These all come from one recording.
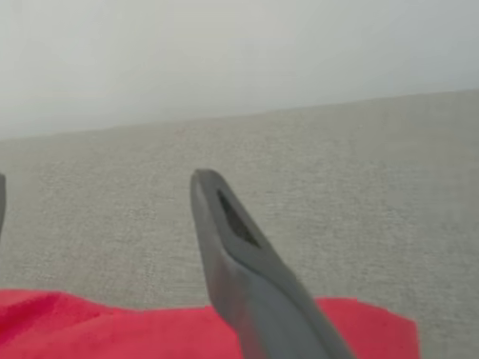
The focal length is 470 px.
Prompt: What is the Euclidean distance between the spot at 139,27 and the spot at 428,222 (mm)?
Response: 398 millimeters

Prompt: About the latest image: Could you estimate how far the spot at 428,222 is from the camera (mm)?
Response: 277 millimeters

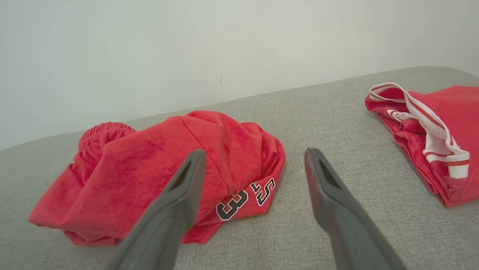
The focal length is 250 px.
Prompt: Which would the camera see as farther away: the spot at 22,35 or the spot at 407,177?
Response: the spot at 22,35

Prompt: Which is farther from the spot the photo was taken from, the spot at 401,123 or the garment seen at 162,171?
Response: the spot at 401,123

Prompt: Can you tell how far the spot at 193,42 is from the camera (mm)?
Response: 615 millimeters

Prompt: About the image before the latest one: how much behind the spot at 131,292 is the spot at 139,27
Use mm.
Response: 285 millimeters

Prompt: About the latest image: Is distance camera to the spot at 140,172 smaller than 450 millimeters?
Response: yep

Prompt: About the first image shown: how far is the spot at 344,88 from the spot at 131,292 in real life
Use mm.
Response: 388 millimeters

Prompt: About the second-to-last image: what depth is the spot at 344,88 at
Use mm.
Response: 566 millimeters

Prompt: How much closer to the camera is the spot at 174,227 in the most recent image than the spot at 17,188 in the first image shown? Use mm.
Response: 295 millimeters

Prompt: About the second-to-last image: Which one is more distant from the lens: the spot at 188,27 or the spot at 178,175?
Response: the spot at 188,27

